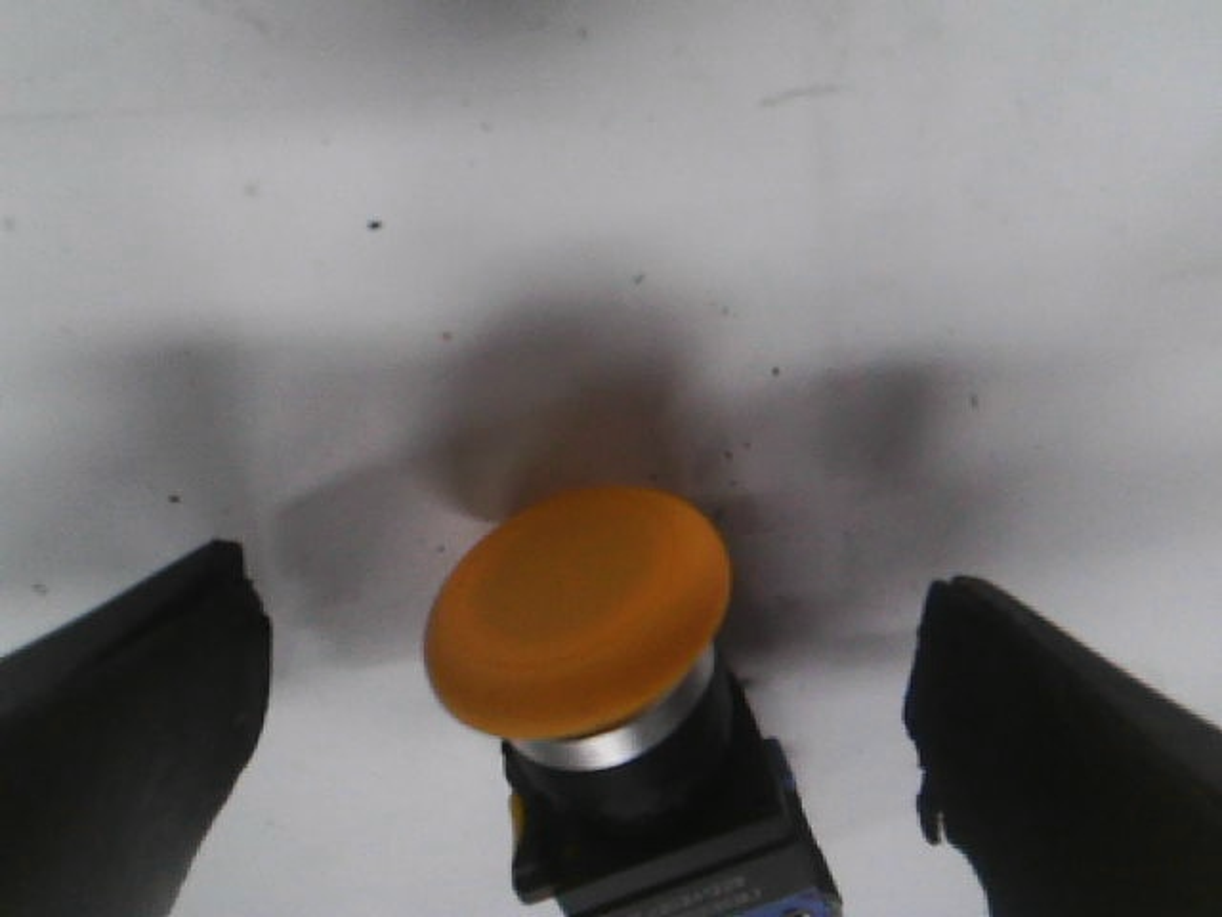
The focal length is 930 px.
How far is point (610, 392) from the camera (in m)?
0.126
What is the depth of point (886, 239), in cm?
12.3
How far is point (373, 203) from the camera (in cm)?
11.3
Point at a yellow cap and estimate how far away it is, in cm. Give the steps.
Pixel: (583, 610)
Edge pixels: (445, 702), (711, 524)
Size in pixels = sqrt((711 - 445)**2 + (702 - 524)**2) = 320 px
Actual size ~ 3.8 cm
Distance = focal length * actual size / size in pixels = 930 * 3.8 / 320 = 11.0 cm
